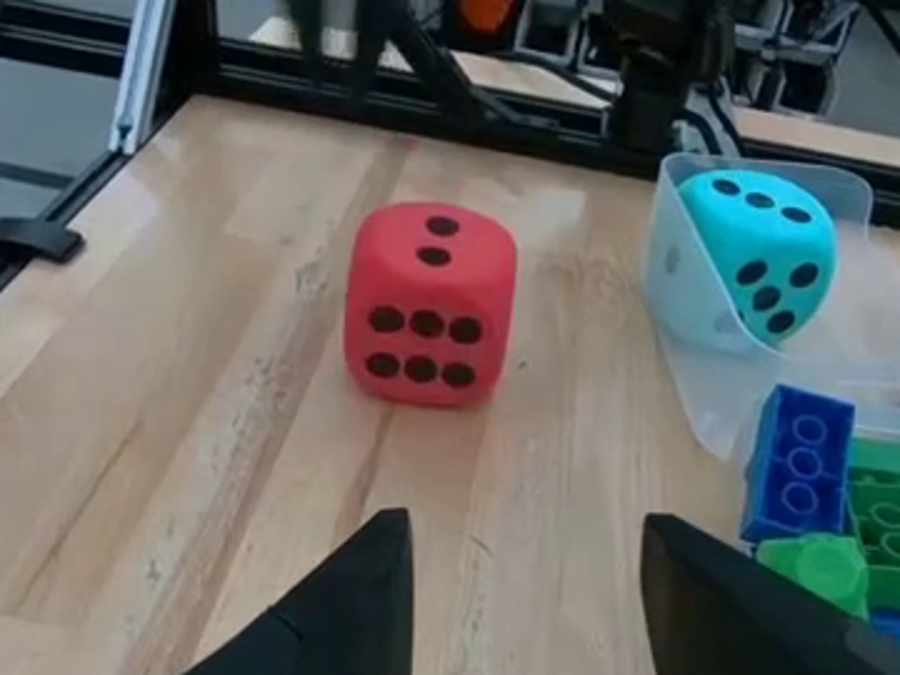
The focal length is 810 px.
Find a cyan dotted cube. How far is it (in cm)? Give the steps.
Location: (768, 236)
Edges: (737, 171), (809, 317)
Size in pixels = sqrt((809 - 737)**2 + (317 - 171)**2) = 163 px
Physical size ~ 9.4 cm
Depth = focal length * physical size / size in pixels = 810 * 9.4 / 163 = 46.7 cm
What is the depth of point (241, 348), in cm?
43.6
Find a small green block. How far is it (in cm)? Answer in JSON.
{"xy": [818, 561], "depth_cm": 26.0}
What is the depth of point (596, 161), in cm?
63.3
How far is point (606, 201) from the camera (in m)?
0.604
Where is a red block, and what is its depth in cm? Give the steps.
Location: (431, 298)
Edges: (415, 404), (443, 206)
Size in pixels = sqrt((443 - 415)**2 + (404 - 206)**2) = 200 px
Physical size ~ 10.0 cm
Depth = focal length * physical size / size in pixels = 810 * 10.0 / 200 = 40.5 cm
